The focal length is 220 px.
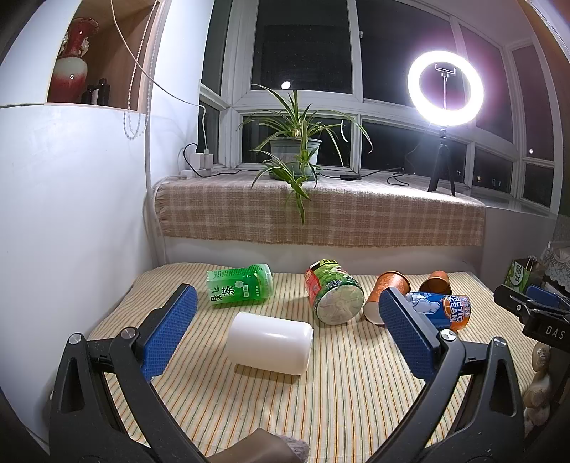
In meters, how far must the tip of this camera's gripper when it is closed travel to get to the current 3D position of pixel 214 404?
0.20

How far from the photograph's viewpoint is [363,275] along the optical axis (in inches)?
19.27

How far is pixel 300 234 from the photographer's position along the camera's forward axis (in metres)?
0.50

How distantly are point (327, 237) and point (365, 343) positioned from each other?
264 millimetres

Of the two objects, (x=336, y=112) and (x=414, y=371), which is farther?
(x=336, y=112)

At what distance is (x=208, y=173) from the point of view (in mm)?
695

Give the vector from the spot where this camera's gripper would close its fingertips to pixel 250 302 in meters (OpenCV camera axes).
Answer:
(-0.065, 0.107, 0.256)

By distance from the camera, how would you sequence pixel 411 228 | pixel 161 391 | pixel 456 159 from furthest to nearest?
pixel 456 159 > pixel 411 228 > pixel 161 391

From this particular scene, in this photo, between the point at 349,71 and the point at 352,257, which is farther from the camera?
the point at 349,71

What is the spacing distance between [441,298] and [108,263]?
2.078ft

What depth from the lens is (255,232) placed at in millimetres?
505

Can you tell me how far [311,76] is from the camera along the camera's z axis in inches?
40.96

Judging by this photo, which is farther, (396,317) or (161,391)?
(161,391)

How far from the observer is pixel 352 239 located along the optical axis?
0.50 meters

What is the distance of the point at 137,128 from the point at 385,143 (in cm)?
124.5

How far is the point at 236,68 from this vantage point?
100.1 centimetres

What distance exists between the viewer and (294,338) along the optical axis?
224 millimetres

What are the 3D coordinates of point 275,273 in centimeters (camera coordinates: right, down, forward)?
(-2.2, 10.8, 49.7)

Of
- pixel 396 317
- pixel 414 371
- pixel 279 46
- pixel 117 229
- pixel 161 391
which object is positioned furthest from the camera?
pixel 279 46

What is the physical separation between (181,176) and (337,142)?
2.948 ft

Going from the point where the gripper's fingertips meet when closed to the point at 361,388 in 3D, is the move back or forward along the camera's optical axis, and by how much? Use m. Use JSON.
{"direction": "forward", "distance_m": 0.078}

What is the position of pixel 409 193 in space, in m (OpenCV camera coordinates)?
(0.309, -0.081, 0.483)

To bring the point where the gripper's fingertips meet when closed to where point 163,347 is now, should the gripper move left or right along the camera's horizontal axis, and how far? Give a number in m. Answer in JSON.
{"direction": "left", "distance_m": 0.050}

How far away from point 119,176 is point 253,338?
42.7cm

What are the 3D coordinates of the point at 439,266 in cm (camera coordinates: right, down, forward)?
(43.9, 11.5, 50.9)

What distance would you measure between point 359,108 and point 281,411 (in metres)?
1.31

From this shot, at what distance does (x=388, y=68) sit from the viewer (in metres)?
0.98
